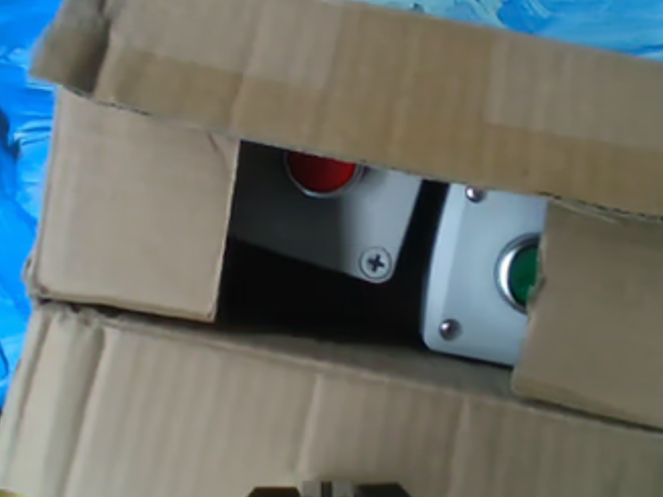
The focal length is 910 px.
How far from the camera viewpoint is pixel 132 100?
9.77 inches

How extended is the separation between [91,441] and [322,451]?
0.069 m

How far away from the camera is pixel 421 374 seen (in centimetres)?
28.4

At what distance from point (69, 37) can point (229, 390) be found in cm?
11.1

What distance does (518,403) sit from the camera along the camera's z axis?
274 mm

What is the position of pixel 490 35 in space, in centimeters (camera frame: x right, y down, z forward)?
(4.7, -6.3, 27.1)

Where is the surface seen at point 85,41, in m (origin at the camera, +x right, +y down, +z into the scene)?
(-0.068, -0.057, 0.253)

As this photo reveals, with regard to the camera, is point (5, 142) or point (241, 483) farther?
point (5, 142)

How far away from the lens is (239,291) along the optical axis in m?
0.345

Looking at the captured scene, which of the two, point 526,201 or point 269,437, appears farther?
point 526,201

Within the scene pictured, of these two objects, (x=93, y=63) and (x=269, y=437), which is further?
(x=269, y=437)

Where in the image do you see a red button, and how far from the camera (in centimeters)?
(320, 172), 32.2 centimeters

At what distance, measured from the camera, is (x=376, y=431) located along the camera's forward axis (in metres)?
0.273

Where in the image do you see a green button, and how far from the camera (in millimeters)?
(520, 269), 326 millimeters

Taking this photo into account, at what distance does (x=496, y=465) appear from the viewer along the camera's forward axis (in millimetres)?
272

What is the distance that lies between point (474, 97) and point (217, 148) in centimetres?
7.7

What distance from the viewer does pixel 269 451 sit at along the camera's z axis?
27.3cm

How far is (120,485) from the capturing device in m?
0.274

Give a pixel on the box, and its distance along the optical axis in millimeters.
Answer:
(368, 275), 328 millimeters
